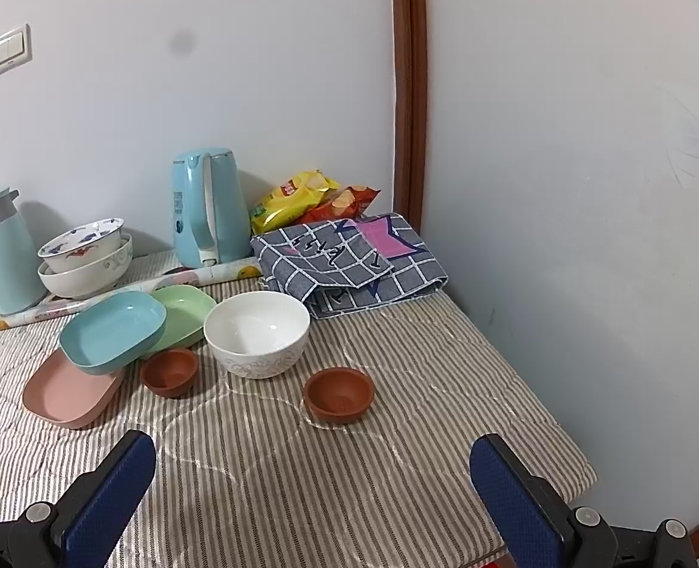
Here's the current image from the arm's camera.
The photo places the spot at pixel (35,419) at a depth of 316 mm.
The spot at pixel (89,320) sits 417 mm from the camera.
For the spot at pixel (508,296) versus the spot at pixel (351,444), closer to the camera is the spot at pixel (351,444).
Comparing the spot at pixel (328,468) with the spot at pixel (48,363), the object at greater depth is the spot at pixel (48,363).
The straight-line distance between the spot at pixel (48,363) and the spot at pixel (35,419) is 84 mm.
